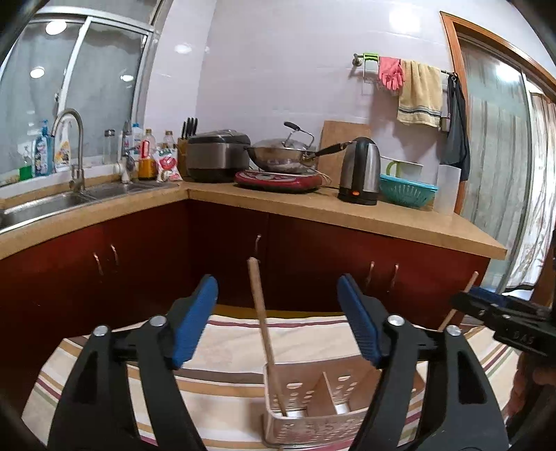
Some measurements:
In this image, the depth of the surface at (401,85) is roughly 73.5 centimetres.
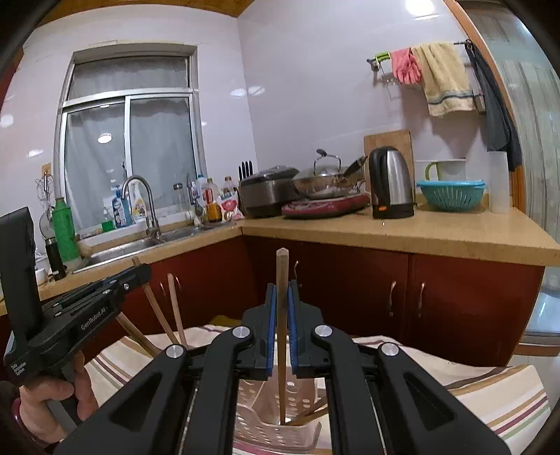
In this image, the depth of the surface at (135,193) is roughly 112.6 centimetres.
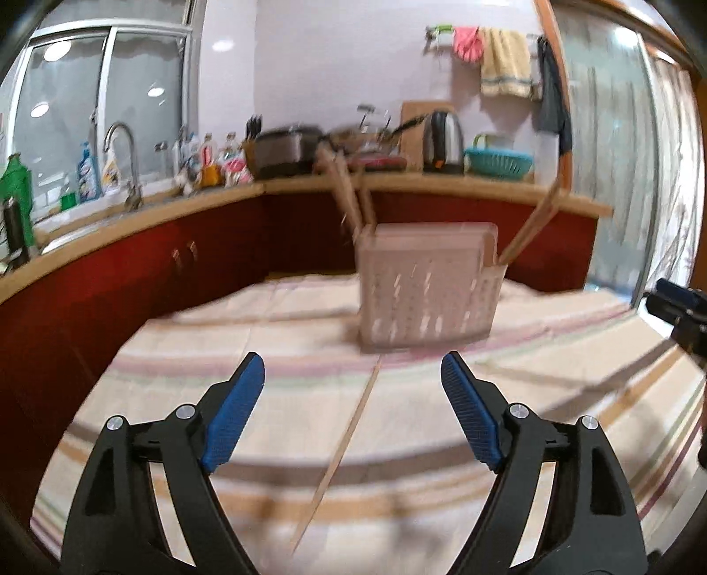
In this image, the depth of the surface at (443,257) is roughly 27.4 centimetres.
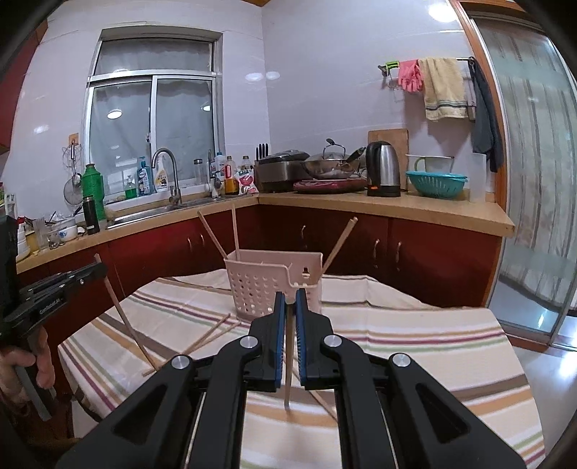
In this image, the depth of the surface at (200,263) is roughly 98.4 centimetres.
